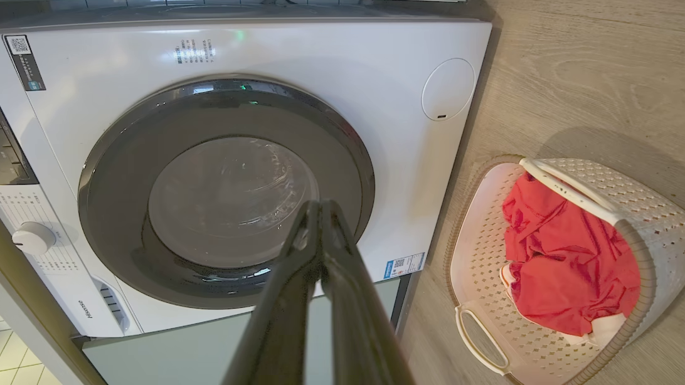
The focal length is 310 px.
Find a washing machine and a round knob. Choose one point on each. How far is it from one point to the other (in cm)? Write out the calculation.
Washing machine: at (152, 125), depth: about 40.6 cm
Round knob: at (32, 238), depth: about 46.1 cm
Difference in the image plane: about 27.6 cm
Depth difference = 46.1 - 40.6 = 5.5 cm
Straight-line distance = sqrt(difference in the image plane^2 + depth difference^2) = sqrt(27.6^2 + 5.5^2) = 28.1 cm
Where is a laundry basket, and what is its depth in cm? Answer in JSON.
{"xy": [562, 358], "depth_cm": 38.4}
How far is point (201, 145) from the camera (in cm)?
48.2
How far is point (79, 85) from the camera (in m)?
0.396
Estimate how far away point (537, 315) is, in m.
0.434
